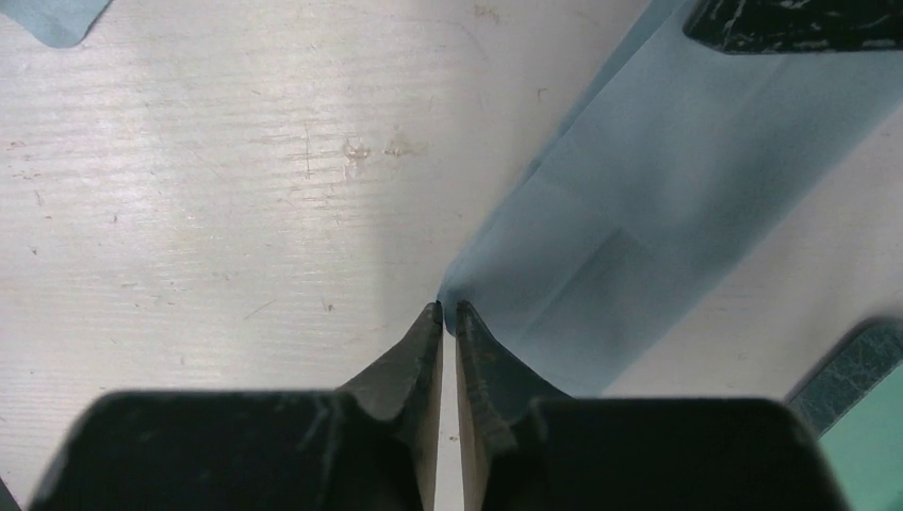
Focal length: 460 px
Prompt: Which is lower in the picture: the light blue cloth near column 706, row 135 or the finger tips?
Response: The finger tips

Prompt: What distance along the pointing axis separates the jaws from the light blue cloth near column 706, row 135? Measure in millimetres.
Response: About 24 millimeters

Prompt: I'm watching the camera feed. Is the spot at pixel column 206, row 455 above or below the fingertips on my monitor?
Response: Below

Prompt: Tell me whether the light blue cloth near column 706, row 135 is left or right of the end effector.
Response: Right

